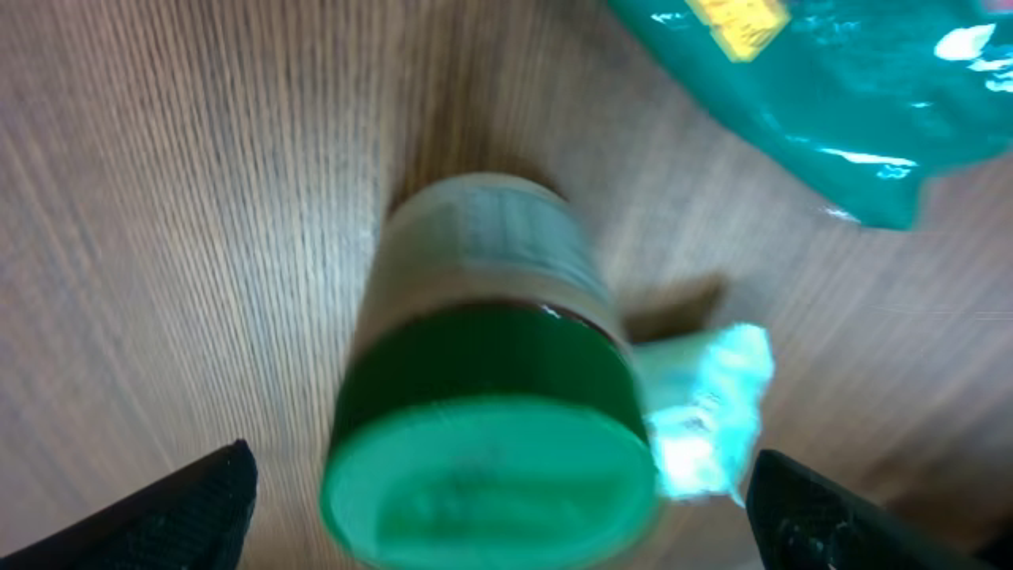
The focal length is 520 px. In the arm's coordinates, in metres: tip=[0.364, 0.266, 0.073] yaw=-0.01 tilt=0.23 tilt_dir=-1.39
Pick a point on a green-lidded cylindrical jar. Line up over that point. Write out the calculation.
Green-lidded cylindrical jar: at (483, 414)
Spot straight below the gripper: (500, 471)
Error right in the image ≈ -0.003 m
Error up in the image ≈ 0.023 m
Image right, in the arm's axes = (cos(yaw), sin(yaw)) = (cos(-0.01), sin(-0.01)) = (1.000, -0.010)
Image up, in the arm's axes = (-sin(yaw), cos(yaw)) = (0.010, 1.000)
Move = error right · image right + error up · image up = -0.003 · (1.000, -0.010) + 0.023 · (0.010, 1.000) = (-0.003, 0.023) m
New position = tip + move = (0.364, 0.266) + (-0.003, 0.023) = (0.361, 0.289) m
Distance to move = √((-0.003)² + 0.023²) = 0.023 m
Lined up before moving (within 0.02 m)? 0.023 ≥ 0.02, so no
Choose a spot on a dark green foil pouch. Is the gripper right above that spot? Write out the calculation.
Dark green foil pouch: at (823, 79)
Spot straight below the gripper: (500, 471)
Error right in the image ≈ 0.079 m
Error up in the image ≈ 0.050 m
Image right, in the arm's axes = (cos(yaw), sin(yaw)) = (cos(-0.01), sin(-0.01)) = (1.000, -0.010)
Image up, in the arm's axes = (-sin(yaw), cos(yaw)) = (0.010, 1.000)
Move = error right · image right + error up · image up = 0.079 · (1.000, -0.010) + 0.050 · (0.010, 1.000) = (0.080, 0.049) m
New position = tip + move = (0.364, 0.266) + (0.080, 0.049) = (0.444, 0.315) m
Distance to move = √(0.080² + 0.049²) = 0.094 m
Lined up (within 0.02 m)? 0.094 ≥ 0.02, so no
